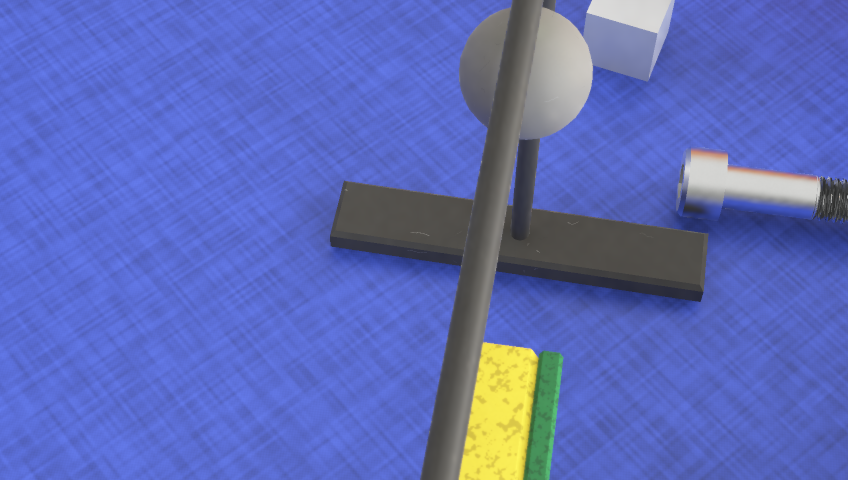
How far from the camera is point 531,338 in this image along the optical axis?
62.3 cm

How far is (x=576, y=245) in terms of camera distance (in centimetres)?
63.5

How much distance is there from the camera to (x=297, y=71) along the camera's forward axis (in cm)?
70.4

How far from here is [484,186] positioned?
1.184 feet

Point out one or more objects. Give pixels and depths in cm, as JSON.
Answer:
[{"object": "ball", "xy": [549, 76], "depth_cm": 42.5}]

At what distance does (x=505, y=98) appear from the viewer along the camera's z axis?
0.375 m

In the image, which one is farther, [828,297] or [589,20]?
[589,20]

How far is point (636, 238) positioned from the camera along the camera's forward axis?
0.637 metres

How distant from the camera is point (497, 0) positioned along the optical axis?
0.730 m

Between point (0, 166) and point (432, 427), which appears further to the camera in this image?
point (0, 166)

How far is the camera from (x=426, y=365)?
24.24 inches

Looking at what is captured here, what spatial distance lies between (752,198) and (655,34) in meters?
0.091

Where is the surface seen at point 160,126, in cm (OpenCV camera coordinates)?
(-12.1, -5.2, 68.5)

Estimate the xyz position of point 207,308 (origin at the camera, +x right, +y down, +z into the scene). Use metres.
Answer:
(-0.092, 0.029, 0.631)

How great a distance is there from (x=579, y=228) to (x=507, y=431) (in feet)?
0.972

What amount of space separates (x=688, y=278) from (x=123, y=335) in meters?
0.238

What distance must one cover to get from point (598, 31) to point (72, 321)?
0.885ft

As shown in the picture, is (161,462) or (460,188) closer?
(161,462)
